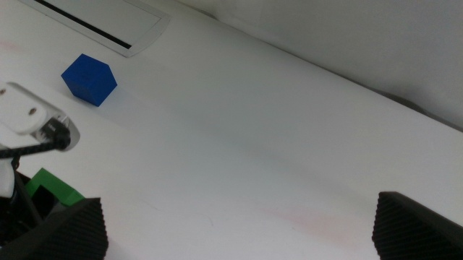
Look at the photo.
> Sideways adjustment for the blue cube at (87, 76)?
Taken left-right from the claw, the blue cube at (87, 76) is located 21.9 cm to the left.
> Please tell me the depth of the blue cube at (87, 76) as seen from the camera.
The camera depth at the blue cube at (87, 76) is 48.6 cm.
